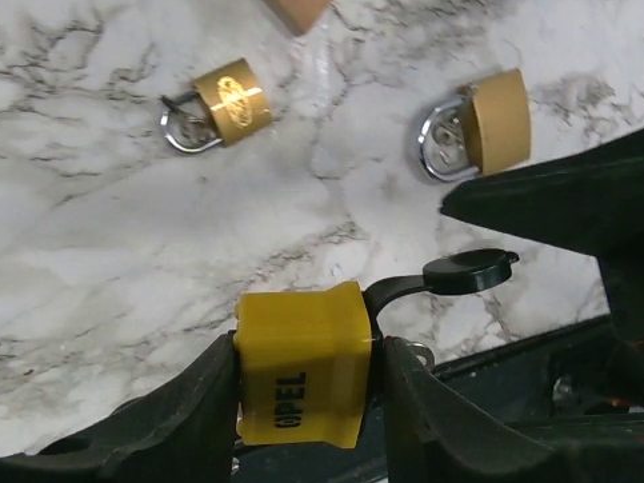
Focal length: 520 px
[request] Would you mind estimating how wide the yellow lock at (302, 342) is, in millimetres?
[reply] Around 32 millimetres.
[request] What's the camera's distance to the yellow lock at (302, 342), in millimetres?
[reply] Around 131 millimetres.
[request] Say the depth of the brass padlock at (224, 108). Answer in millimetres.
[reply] Around 267 millimetres.
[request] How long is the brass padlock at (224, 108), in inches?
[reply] Around 2.2 inches.
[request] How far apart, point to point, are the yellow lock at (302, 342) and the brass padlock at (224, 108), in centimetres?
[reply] Around 17.8 centimetres.
